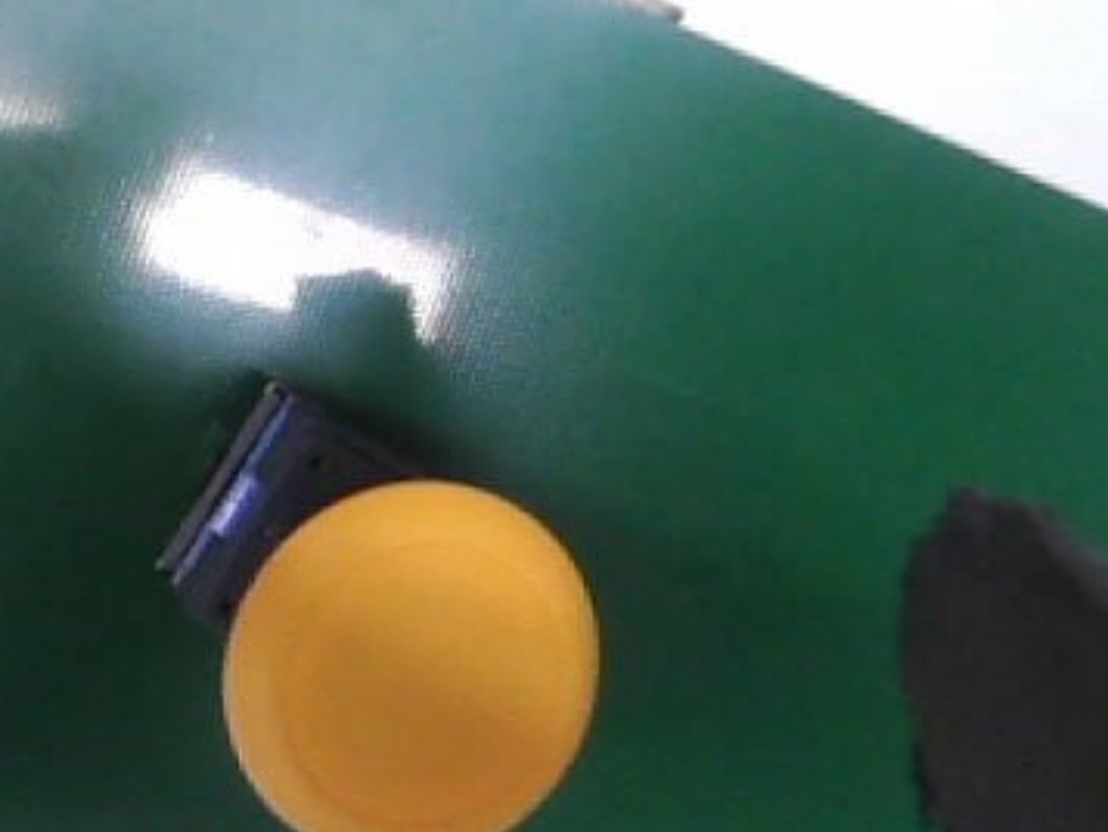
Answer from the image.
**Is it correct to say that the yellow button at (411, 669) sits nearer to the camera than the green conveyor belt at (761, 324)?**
yes

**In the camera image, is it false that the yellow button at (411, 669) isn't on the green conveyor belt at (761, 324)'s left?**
yes

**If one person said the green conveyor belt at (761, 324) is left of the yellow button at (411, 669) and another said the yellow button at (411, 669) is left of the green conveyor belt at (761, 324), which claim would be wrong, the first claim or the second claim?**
the first claim

